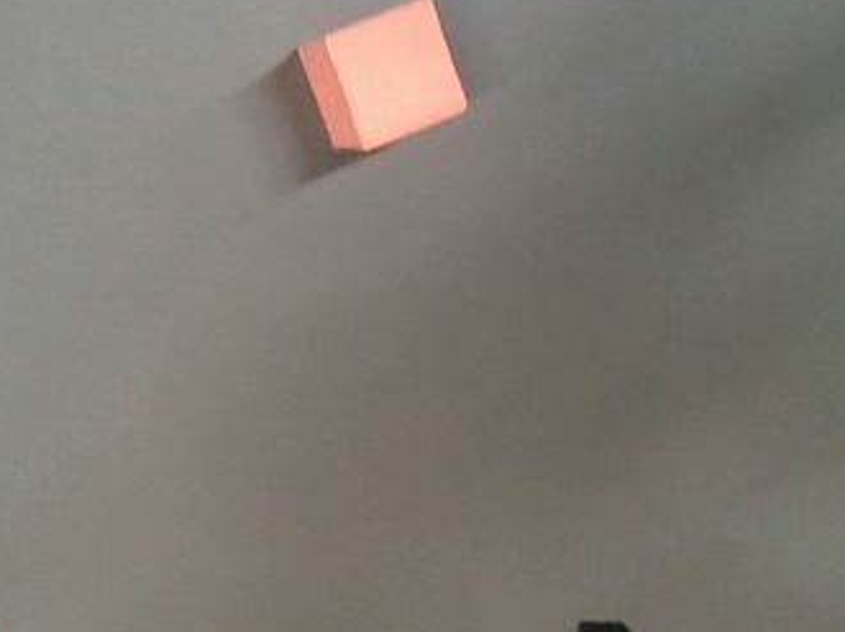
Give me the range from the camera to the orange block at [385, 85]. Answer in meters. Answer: 0.492 meters.
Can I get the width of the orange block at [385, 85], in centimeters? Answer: 7.4 centimeters.
